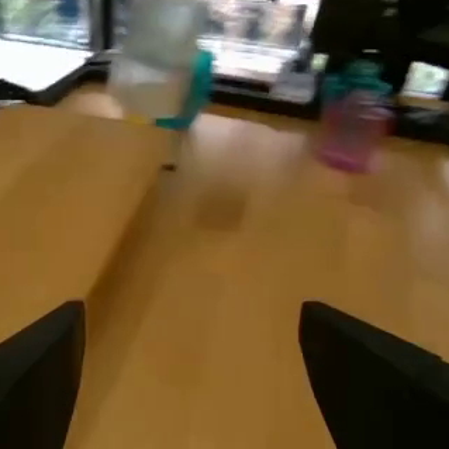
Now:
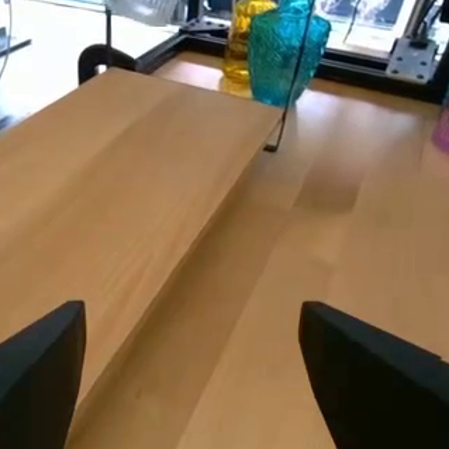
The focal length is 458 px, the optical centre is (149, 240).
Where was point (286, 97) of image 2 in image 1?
[181, 122]
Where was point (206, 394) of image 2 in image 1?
[111, 405]
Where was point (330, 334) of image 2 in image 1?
on the gripper
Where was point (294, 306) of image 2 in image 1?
[192, 314]
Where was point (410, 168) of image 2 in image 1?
[295, 180]
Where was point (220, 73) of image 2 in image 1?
[124, 102]
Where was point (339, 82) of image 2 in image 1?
[234, 106]
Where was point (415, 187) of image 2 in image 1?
[300, 198]
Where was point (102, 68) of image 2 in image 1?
[4, 102]
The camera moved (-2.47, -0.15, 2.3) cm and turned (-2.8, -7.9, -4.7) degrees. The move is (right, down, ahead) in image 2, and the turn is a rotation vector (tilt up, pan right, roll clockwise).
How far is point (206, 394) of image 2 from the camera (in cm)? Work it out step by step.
In image 1: (111, 405)
Lens distortion: small
With the camera's turn undone = (111, 405) rotated by (2.8, 7.9, 4.7) degrees = (162, 379)
Disparity in x = 162 − 206 = -44 px
Pixels from centre = 162 − 149 = 13 px
Depth = (focal length × move right − pixels from centre × move ahead) ÷ disparity = (458 × (-2.47) − 13 × 2.3) ÷ (-44) = (-1131.26 − 29.9) ÷ (-44) = -1161.16 ÷ (-44) = 26.4 cm
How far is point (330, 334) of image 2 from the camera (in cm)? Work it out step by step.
In image 1: it moves with the camera, so can't triangulate
Depth ≈ 9.1 cm
